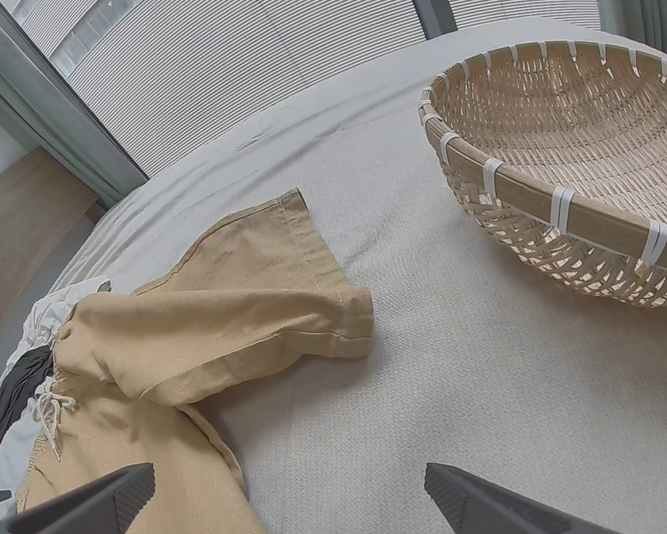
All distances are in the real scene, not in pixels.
1. Can you measure the spot at pixel (197, 491) to the spot at pixel (283, 113)?
0.827 m
2. Which of these two is further from the camera: the spot at pixel (283, 113), the spot at pixel (197, 491)?
the spot at pixel (283, 113)
3. depth from camera for the spot at pixel (311, 396)
0.164 m
